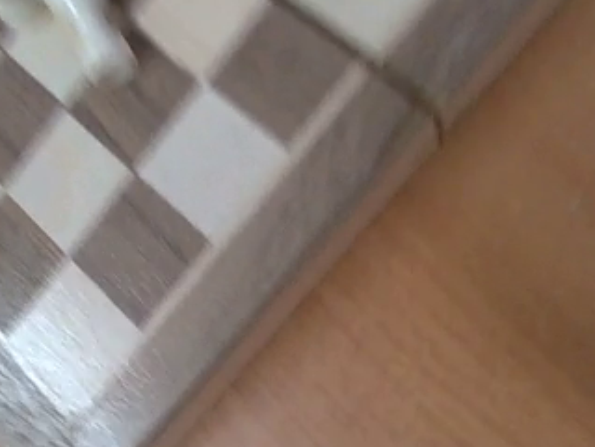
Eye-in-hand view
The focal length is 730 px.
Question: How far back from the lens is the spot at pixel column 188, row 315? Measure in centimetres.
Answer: 18.5 cm.

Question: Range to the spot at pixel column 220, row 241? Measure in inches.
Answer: 7.3 in.

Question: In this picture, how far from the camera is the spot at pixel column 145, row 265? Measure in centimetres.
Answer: 19.0 cm.

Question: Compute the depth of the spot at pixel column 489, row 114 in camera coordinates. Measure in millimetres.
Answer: 200 mm.

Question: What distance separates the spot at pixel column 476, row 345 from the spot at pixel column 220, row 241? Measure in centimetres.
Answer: 7.1 cm.

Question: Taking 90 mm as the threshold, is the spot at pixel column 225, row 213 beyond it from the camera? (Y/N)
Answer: Y.

